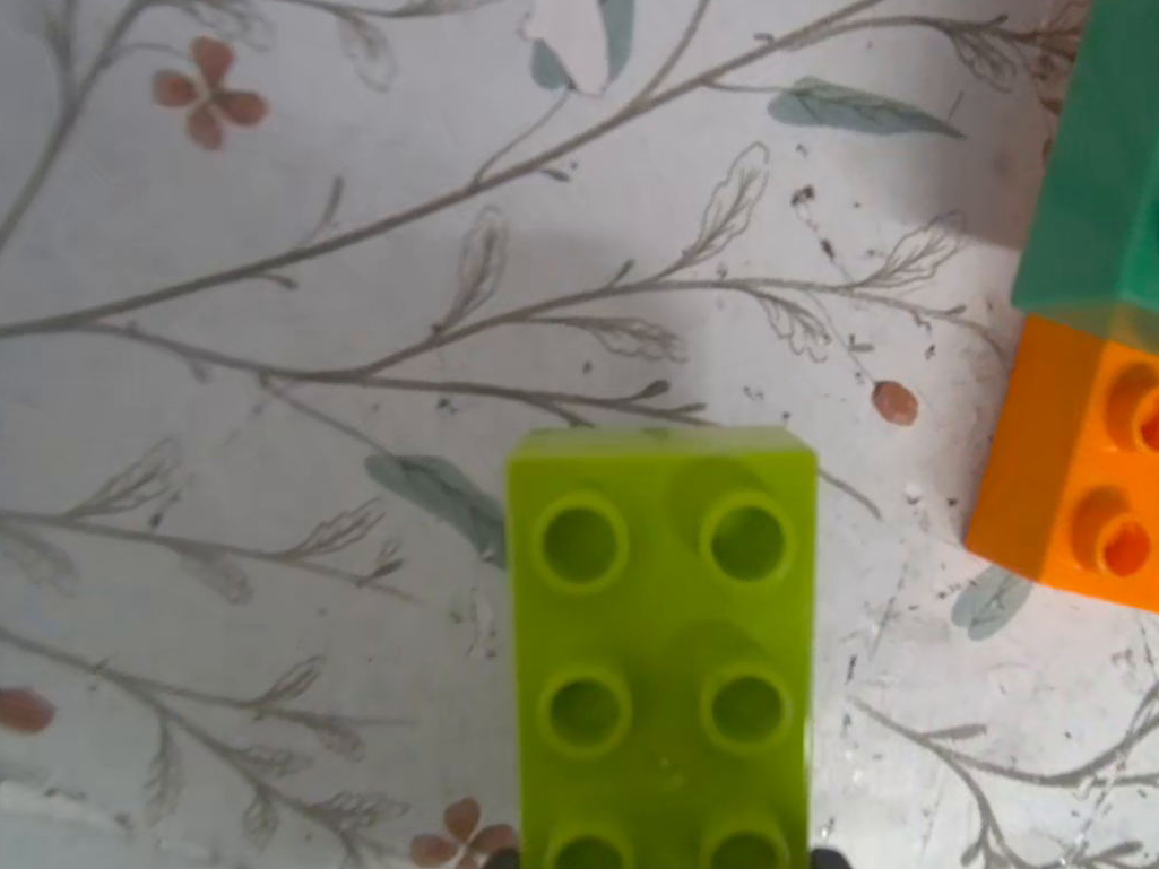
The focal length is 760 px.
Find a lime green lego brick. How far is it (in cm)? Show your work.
Pixel: (657, 524)
Edges: (519, 739), (806, 739)
Size in pixels = 806 - 519 = 287 px
Physical size ≈ 3.0 cm
Distance = focal length · physical size / size in pixels = 760 · 3.0 / 287 = 7.9 cm
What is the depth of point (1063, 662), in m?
0.12
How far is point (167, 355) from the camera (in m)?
0.10
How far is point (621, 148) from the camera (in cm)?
10.4
